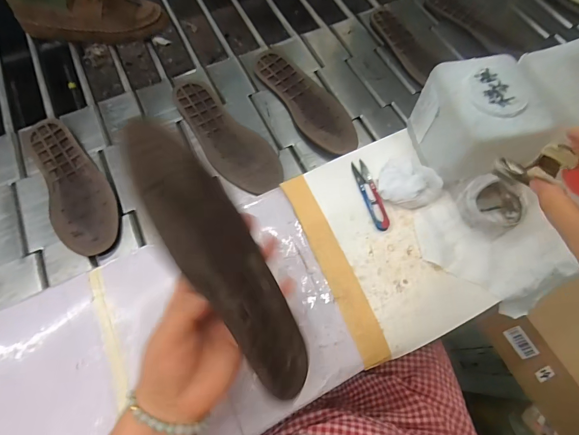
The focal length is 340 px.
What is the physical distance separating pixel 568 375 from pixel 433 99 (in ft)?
1.572

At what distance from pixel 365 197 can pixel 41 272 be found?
0.443 m

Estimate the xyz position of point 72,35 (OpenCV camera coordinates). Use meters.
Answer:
(-0.400, -0.336, 0.651)

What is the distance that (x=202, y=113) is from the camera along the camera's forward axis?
1.848 feet

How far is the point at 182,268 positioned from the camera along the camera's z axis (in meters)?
0.230

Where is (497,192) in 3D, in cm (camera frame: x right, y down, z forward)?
(27.3, -3.3, 42.7)

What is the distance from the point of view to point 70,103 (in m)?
0.771

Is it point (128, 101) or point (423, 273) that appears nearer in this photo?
point (423, 273)

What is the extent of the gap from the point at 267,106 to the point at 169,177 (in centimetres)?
37.8

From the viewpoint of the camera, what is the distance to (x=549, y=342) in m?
0.518

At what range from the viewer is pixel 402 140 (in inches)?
18.81

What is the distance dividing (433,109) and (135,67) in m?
0.773

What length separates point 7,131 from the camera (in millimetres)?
568

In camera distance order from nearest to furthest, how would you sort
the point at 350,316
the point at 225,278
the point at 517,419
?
the point at 225,278, the point at 350,316, the point at 517,419

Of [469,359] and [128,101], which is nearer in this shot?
[128,101]

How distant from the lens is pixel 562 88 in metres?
0.362

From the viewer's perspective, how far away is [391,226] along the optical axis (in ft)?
1.381

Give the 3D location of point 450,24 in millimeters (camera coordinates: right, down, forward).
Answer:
(309, -368, 630)

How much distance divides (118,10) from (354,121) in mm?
460

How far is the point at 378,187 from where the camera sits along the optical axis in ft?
1.420

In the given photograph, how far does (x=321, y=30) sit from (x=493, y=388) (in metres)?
0.881

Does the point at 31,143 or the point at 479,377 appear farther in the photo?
the point at 479,377

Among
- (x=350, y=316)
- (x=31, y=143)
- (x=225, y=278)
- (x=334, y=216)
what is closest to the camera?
(x=225, y=278)
